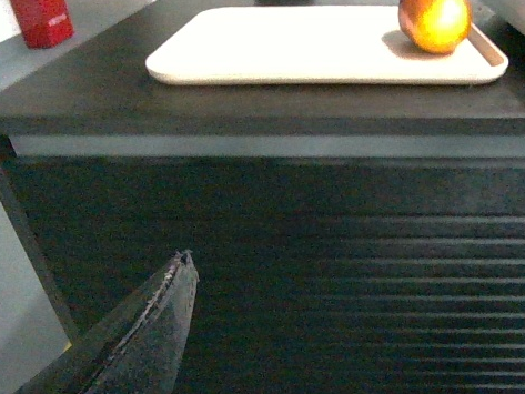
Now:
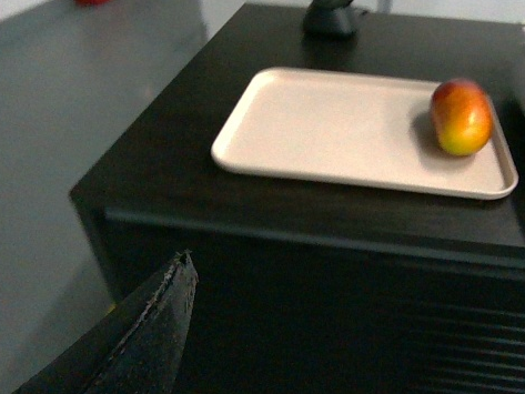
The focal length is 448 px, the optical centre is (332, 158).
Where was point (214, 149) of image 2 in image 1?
[149, 63]
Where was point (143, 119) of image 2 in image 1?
[69, 57]
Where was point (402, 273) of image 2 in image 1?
[388, 173]
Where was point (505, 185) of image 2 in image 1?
[495, 68]
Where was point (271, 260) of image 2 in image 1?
[226, 177]
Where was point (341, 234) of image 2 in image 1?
[308, 128]
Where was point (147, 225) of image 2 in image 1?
[68, 153]
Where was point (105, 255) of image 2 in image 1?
[20, 203]
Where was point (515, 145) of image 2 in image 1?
[499, 46]
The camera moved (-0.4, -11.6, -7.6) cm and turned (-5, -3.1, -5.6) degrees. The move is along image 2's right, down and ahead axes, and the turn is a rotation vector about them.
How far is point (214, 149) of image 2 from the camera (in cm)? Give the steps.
Match in image 1: (149, 63)
Lens distortion: small
Corrected for the turn = (149, 63) rotated by (5, 3.1, 5.6) degrees = (185, 7)
Parallax in y = 7 - 149 = -142 px
Pixels from centre = 7 - 158 = -151 px
Depth = (focal length · move down - pixels from centre · move ahead) / parallax = (448 · (-11.6) - (-151) · (-7.6)) / (-142) = (-5196.8 - 1147.6) / (-142) = -6344.4 / (-142) = 44.7 cm
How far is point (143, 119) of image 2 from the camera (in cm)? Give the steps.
Match in image 1: (69, 57)
Lens distortion: small
Corrected for the turn = (69, 57) rotated by (5, 3.1, 5.6) degrees = (107, -6)
Parallax in y = -6 - 119 = -125 px
Pixels from centre = -6 - 158 = -164 px
Depth = (focal length · move down - pixels from centre · move ahead) / parallax = (448 · (-11.6) - (-164) · (-7.6)) / (-125) = (-5196.8 - 1246.4) / (-125) = -6443.2 / (-125) = 51.5 cm
